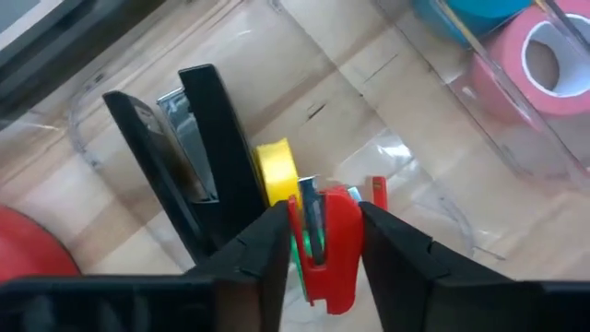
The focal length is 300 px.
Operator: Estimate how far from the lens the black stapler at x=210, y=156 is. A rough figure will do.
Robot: 145 mm, roughly.
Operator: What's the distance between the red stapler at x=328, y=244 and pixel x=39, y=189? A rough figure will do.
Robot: Around 182 mm.
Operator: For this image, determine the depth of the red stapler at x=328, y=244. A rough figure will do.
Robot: 99 mm from the camera.
